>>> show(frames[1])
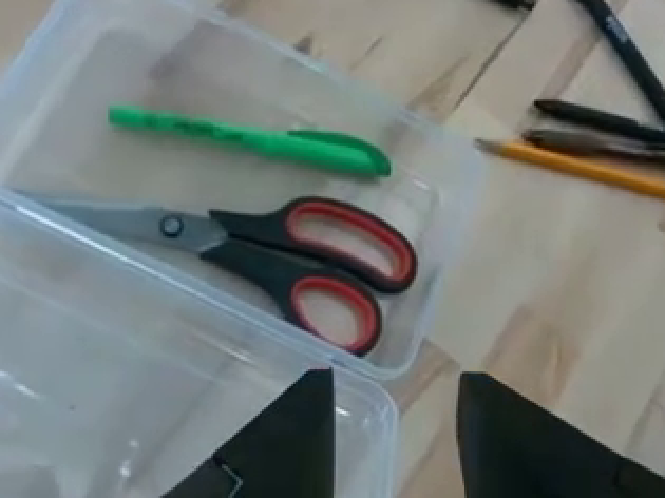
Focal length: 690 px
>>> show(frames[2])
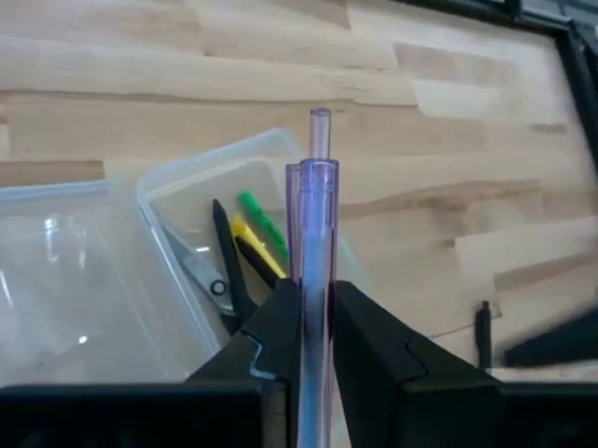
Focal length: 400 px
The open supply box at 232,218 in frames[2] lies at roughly 12 inches from the camera.
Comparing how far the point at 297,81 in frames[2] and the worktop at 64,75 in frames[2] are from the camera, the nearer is the worktop at 64,75 in frames[2].
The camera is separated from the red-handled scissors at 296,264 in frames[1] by 13 inches.
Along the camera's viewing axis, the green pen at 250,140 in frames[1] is 13 inches out.
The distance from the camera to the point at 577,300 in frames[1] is 14 inches.
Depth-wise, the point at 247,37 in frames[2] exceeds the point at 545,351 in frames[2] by 9 inches.
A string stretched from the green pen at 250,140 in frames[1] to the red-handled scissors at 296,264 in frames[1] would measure 3 inches.
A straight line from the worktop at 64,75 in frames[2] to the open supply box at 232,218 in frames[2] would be 6 inches long.
